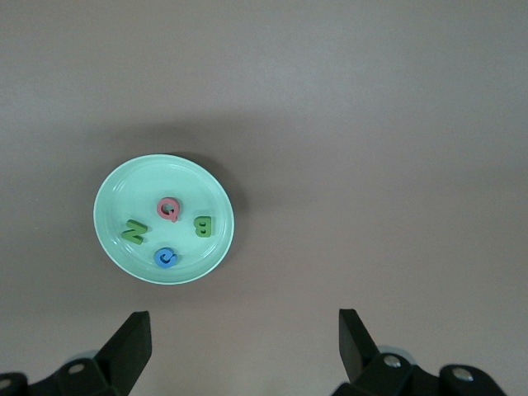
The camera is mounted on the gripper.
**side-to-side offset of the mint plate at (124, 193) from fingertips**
0.191 metres left

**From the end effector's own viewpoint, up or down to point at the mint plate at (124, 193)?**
up

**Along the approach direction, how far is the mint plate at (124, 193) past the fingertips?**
0.302 metres

